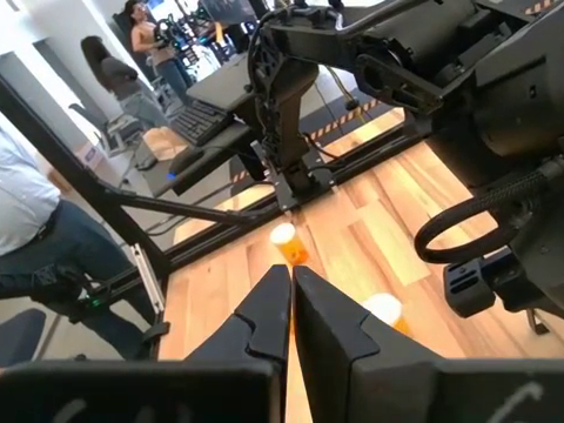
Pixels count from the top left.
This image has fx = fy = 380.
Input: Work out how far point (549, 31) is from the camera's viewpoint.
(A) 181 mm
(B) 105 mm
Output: (A)
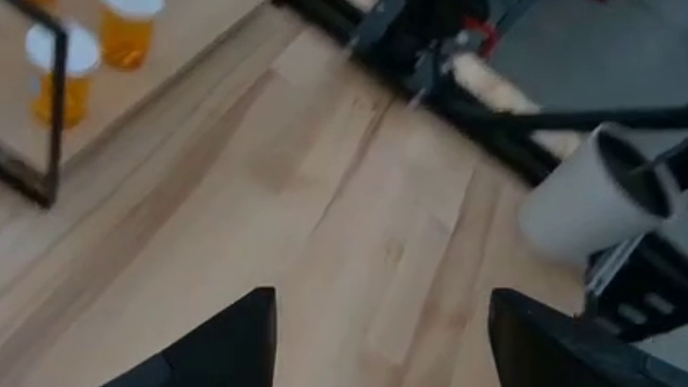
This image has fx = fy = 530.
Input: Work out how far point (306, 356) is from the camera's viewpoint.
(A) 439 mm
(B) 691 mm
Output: (A)
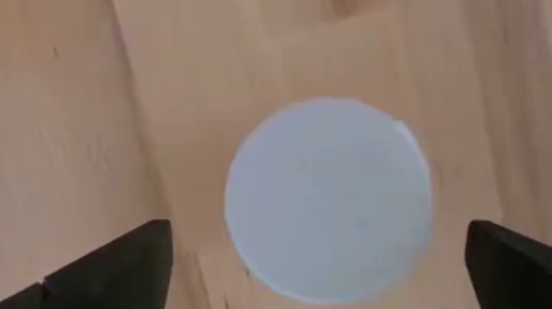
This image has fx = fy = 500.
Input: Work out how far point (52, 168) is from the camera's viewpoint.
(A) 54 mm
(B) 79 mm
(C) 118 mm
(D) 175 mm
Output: (D)
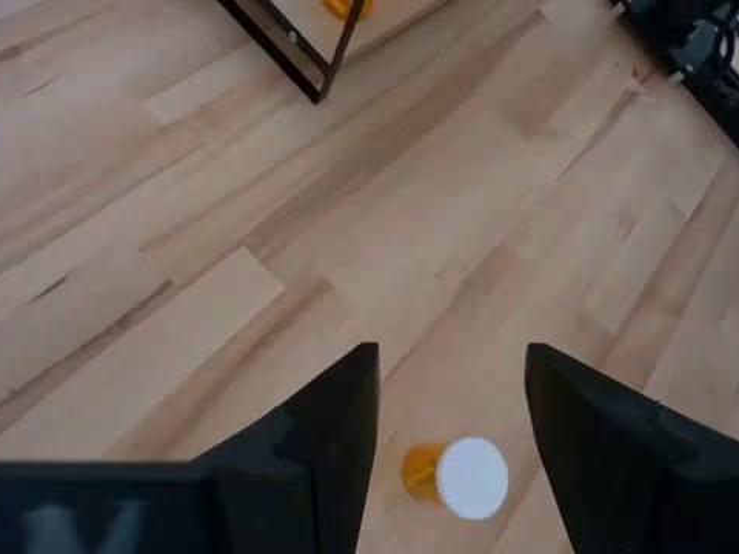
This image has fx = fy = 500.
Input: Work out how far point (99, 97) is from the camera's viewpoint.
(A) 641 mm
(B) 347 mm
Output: (B)
